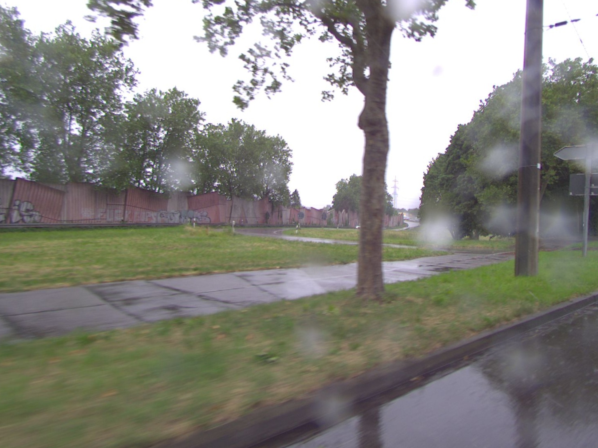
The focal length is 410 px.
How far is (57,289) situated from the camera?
7961 millimetres

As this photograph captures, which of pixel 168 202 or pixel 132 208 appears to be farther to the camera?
pixel 168 202

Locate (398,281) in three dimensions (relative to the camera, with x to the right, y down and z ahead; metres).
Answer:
(2.24, 1.24, 9.12)

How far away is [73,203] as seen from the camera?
39.5 meters

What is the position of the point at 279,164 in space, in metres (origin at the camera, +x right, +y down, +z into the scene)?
(-3.52, -10.73, 76.08)

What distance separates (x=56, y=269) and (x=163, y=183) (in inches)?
1577

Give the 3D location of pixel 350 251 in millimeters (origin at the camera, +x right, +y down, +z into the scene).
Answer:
(2356, 1175, 18411)

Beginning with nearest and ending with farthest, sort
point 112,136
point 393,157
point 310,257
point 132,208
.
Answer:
point 393,157
point 310,257
point 112,136
point 132,208

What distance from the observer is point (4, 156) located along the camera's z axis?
32.6 metres

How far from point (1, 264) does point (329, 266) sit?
917cm

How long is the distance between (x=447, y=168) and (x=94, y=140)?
39284mm

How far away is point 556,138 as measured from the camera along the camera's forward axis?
35.3 metres

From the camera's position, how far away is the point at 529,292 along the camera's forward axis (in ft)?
24.2

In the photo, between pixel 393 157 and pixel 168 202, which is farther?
pixel 168 202

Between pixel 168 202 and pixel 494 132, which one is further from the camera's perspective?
pixel 168 202

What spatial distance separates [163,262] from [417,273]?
24.5 ft

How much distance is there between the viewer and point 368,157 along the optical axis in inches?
251

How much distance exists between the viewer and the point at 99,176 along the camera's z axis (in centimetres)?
4078

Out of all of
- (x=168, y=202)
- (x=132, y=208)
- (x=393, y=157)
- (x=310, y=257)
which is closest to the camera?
(x=393, y=157)

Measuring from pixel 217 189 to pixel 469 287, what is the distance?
57912mm

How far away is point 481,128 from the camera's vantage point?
36991 mm

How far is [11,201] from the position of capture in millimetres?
34324

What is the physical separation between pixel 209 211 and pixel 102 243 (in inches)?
1588
